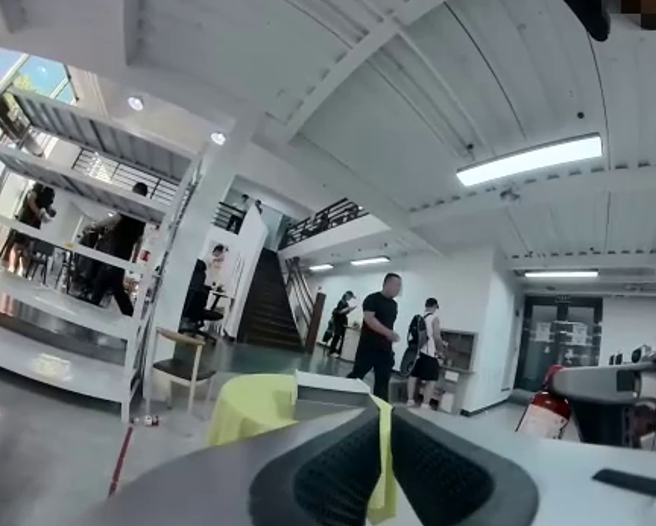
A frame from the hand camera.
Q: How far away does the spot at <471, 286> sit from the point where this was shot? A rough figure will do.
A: 11 feet
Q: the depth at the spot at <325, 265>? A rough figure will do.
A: 20 feet
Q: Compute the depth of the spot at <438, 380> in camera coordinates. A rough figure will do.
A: 10 feet
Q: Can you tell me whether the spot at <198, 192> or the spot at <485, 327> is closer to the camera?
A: the spot at <198, 192>
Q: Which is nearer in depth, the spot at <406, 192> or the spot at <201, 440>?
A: the spot at <201, 440>
